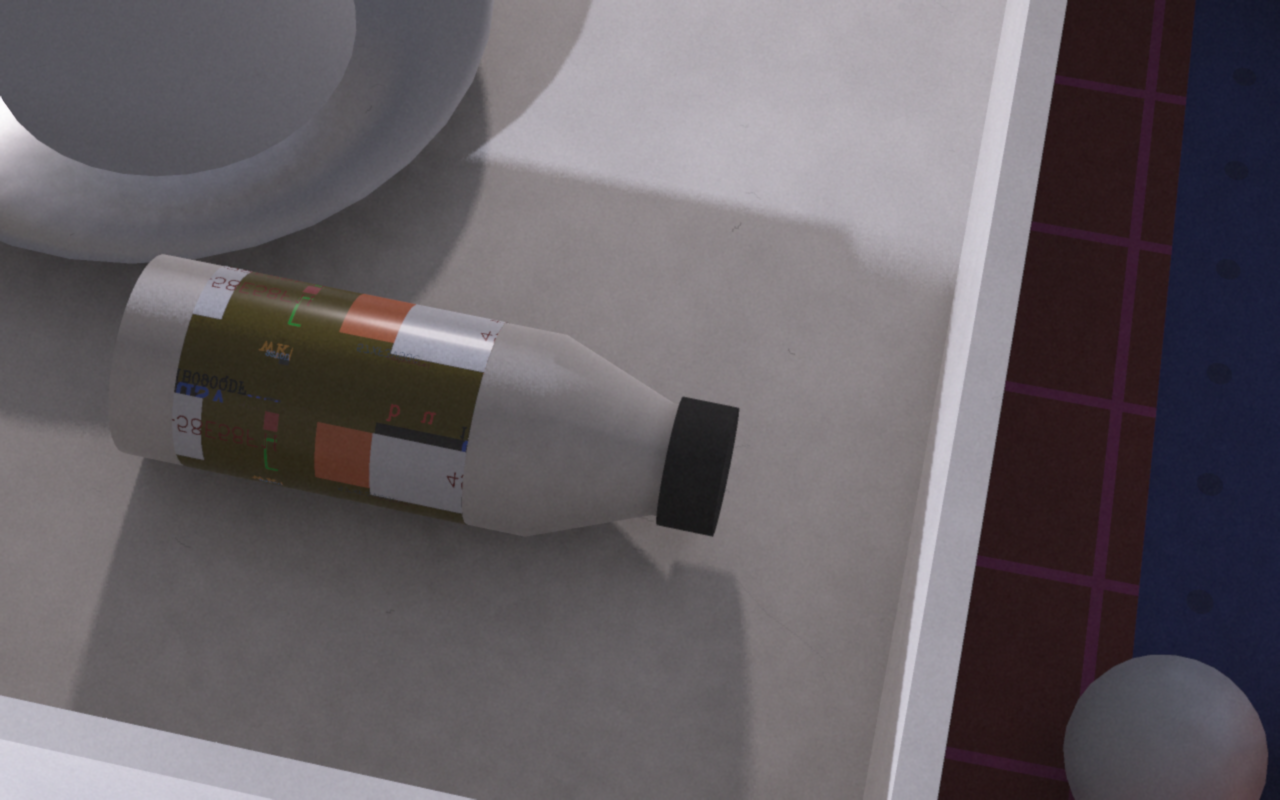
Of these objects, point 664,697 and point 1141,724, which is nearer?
point 1141,724

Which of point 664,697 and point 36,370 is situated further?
point 36,370

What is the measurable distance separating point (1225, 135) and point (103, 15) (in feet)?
0.984

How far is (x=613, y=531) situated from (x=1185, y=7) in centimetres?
22.8

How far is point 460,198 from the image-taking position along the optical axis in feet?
1.947

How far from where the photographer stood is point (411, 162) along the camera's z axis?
0.599 meters

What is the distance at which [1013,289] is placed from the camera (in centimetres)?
44.1

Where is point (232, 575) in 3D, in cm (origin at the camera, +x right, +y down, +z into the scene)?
(-9.4, 4.1, 53.6)

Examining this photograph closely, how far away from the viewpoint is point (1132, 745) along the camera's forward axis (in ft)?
1.574

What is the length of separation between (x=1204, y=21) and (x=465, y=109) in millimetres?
204

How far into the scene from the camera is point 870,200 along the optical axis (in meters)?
0.597

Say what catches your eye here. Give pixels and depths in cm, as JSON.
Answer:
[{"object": "bottle", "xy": [404, 406], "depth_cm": 50.9}]

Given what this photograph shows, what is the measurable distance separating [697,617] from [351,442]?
0.090 metres

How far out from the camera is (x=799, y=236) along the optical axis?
1.936ft

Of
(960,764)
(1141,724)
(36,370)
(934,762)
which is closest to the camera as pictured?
(934,762)

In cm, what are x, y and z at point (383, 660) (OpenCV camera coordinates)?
(-5.8, 5.9, 52.6)

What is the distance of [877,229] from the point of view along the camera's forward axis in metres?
0.592

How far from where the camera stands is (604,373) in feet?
1.704
